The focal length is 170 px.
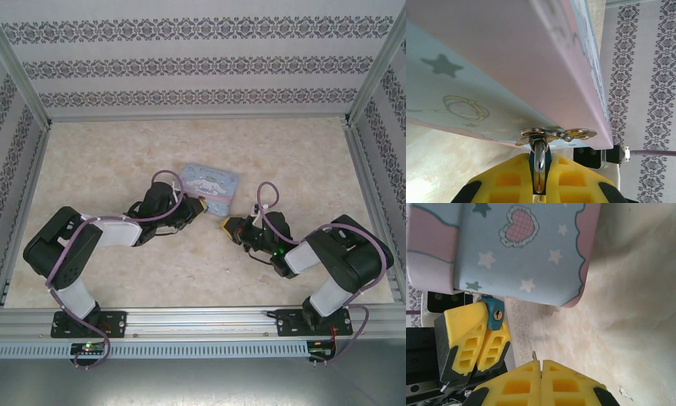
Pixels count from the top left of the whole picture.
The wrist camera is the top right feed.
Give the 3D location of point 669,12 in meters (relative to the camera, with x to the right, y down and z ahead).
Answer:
(0.445, -0.307, 0.559)

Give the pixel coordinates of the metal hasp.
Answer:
(554,134)

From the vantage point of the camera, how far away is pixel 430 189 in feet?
0.381

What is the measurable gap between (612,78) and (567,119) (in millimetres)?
639

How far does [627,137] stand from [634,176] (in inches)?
5.44

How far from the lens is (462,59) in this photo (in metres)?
0.034

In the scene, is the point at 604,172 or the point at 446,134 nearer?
the point at 446,134

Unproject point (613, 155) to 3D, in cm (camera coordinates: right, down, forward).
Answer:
(9.3, 6.5, 20.5)

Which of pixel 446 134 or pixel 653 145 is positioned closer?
pixel 446 134

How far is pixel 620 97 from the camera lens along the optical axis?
0.617 m

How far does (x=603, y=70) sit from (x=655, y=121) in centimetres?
25.2

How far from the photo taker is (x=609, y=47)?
0.644 m

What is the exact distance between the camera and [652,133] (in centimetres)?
56.4

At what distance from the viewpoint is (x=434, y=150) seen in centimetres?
11.6

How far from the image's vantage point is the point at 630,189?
0.586 meters

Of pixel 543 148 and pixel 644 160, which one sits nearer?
pixel 543 148

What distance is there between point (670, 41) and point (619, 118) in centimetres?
30.8

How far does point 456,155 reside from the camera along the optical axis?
0.132 metres
